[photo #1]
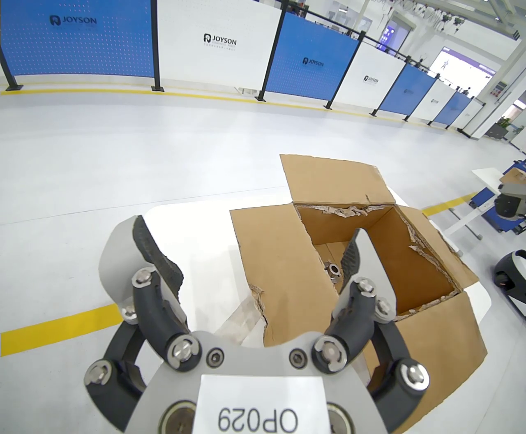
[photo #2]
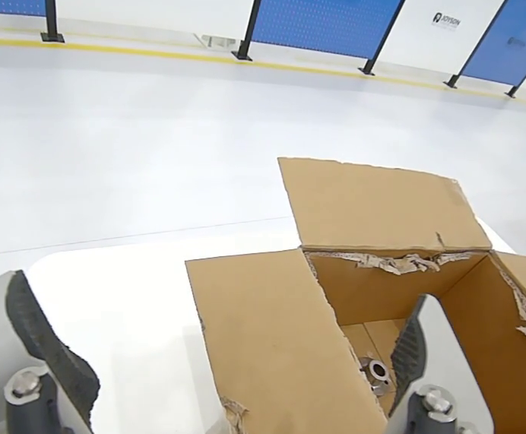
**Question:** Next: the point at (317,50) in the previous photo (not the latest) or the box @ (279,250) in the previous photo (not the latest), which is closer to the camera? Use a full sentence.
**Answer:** Out of the point at (317,50) in the previous photo (not the latest) and the box @ (279,250) in the previous photo (not the latest), closest to the camera is the box @ (279,250) in the previous photo (not the latest).

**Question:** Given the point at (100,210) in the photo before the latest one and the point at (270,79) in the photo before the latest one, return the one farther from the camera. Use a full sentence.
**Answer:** Of the point at (100,210) in the photo before the latest one and the point at (270,79) in the photo before the latest one, the more remote from the camera is the point at (270,79) in the photo before the latest one.

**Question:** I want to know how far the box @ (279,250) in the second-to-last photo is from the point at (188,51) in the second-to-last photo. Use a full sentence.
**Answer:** The distance separating the box @ (279,250) in the second-to-last photo and the point at (188,51) in the second-to-last photo is roughly 2.85 meters.

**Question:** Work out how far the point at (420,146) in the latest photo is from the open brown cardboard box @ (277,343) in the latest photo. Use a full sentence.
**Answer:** distance from the point at (420,146) in the latest photo to the open brown cardboard box @ (277,343) in the latest photo is roughly 2.95 meters

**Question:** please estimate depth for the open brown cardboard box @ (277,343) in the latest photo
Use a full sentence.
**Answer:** Measured from the camera, the open brown cardboard box @ (277,343) in the latest photo is 0.28 meters away.

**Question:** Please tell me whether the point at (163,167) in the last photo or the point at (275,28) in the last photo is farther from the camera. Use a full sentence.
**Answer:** Between the point at (163,167) in the last photo and the point at (275,28) in the last photo, the one lying at greater depth is the point at (275,28) in the last photo.

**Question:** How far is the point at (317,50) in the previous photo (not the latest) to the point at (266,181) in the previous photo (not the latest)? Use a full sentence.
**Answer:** The straight-line distance between the point at (317,50) in the previous photo (not the latest) and the point at (266,181) in the previous photo (not the latest) is 2.39 meters.

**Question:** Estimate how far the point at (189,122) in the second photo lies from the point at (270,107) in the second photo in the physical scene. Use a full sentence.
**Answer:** Between the point at (270,107) in the second photo and the point at (189,122) in the second photo, the distance is 0.68 meters.

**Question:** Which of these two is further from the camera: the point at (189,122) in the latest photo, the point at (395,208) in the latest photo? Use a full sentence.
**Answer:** For the point at (189,122) in the latest photo versus the point at (395,208) in the latest photo, the deeper object is the point at (189,122) in the latest photo.

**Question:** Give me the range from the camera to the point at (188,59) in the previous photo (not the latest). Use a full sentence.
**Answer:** Relative to the camera, the point at (188,59) in the previous photo (not the latest) sits at a depth of 2.22 meters.

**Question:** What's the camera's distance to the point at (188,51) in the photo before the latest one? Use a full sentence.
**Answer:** Measured from the camera, the point at (188,51) in the photo before the latest one is 2.16 meters away.

